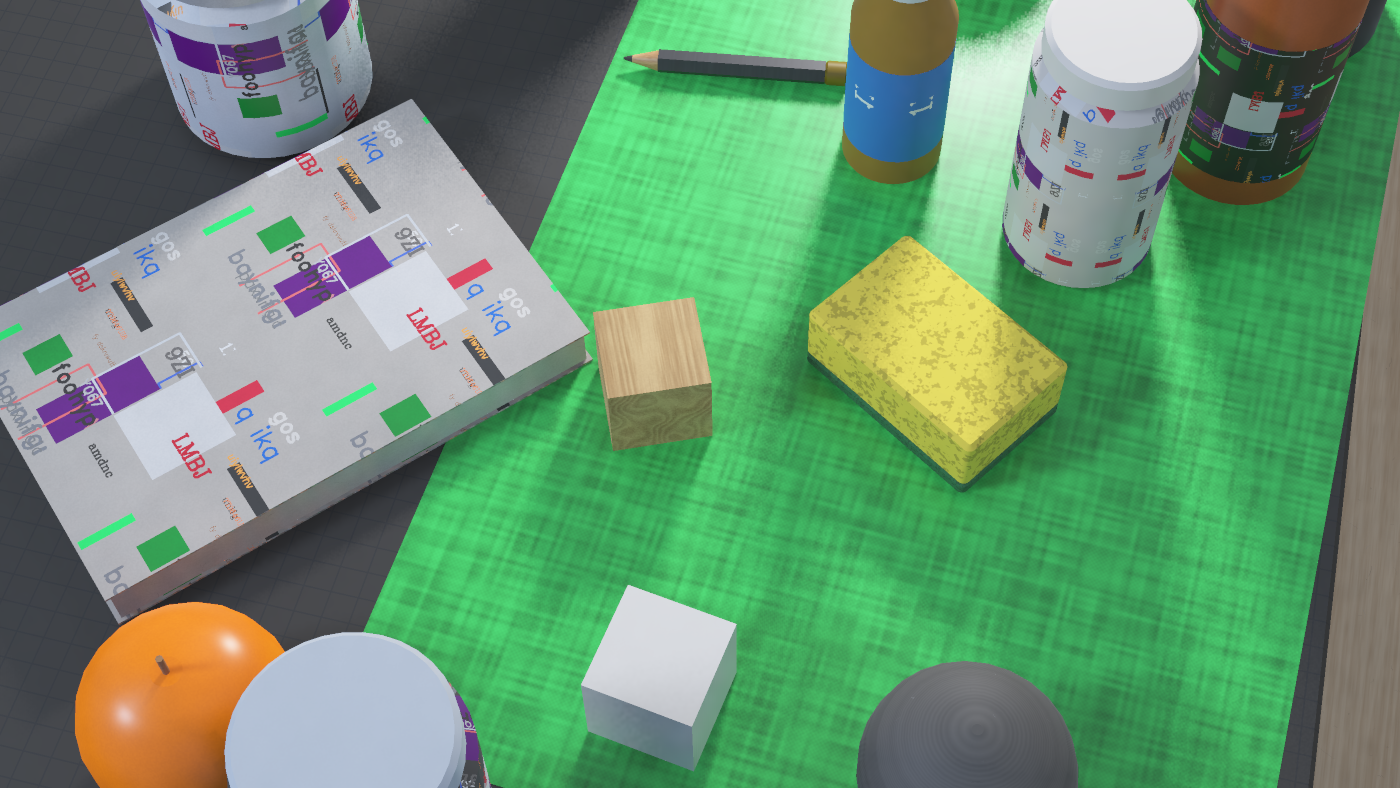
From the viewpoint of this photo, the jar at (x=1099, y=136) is 76 centimeters away.
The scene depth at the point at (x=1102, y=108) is 76 centimeters.
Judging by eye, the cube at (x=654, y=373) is 79 centimeters from the camera.
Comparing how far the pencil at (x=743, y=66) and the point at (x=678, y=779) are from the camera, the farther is the pencil at (x=743, y=66).
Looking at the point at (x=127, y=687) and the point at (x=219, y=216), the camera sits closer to the point at (x=127, y=687).
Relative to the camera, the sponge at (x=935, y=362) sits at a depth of 79 centimeters.
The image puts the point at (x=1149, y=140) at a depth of 77 centimeters.
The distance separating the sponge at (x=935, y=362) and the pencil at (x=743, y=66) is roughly 18 centimeters.
